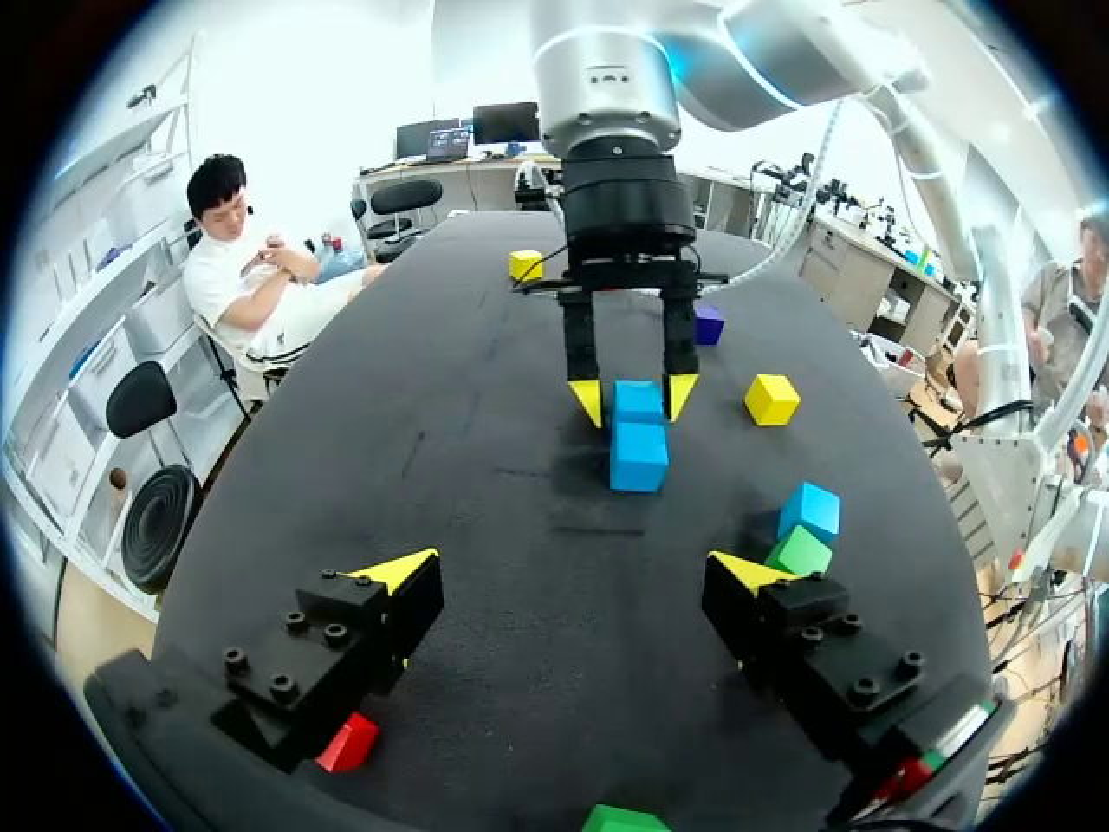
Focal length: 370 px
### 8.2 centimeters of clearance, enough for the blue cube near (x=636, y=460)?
yes

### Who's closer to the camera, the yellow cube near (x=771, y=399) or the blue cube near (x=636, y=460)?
Going with the blue cube.

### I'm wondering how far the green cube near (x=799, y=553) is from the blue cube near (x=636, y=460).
Estimated: 10.9 centimeters.

